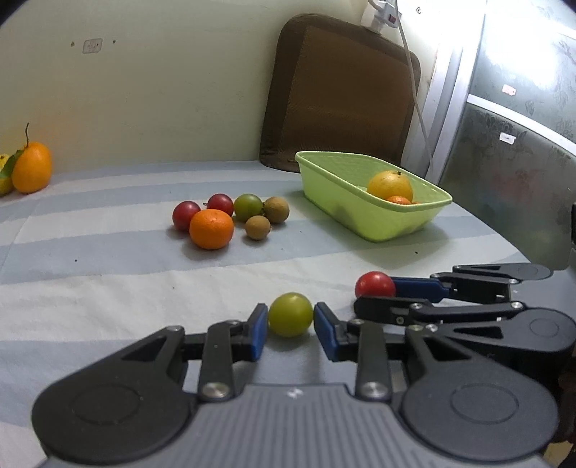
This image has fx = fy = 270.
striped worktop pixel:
column 108, row 295
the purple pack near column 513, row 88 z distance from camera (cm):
not visible
